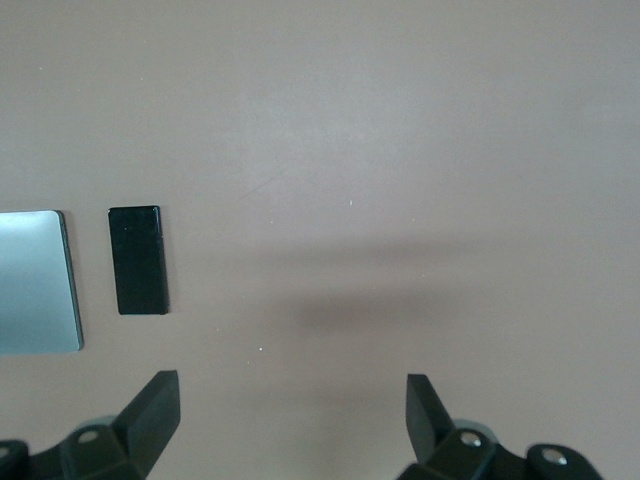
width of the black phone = 77 millimetres.
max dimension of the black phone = 154 millimetres.
